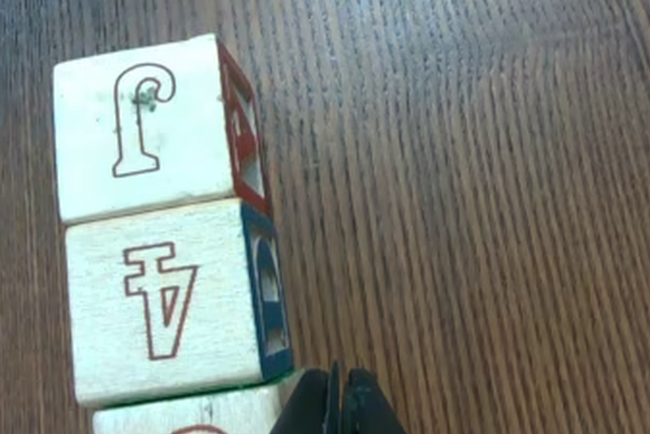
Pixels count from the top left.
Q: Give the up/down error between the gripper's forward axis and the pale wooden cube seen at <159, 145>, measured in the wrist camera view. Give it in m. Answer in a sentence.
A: In the wrist camera image, the vertical offset of the pale wooden cube seen at <159, 145> from the gripper's pointing line is 0.031 meters up.
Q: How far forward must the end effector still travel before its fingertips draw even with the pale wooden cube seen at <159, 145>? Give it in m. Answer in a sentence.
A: Ignoring sideways offset, the pale wooden cube seen at <159, 145> is ahead of the fingertips along the gripper's pointing direction by 0.025 meters.
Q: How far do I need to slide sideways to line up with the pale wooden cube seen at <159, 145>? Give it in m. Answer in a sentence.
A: Laterally, the pale wooden cube seen at <159, 145> lies away from the gripper tips by 0.030 meters left.
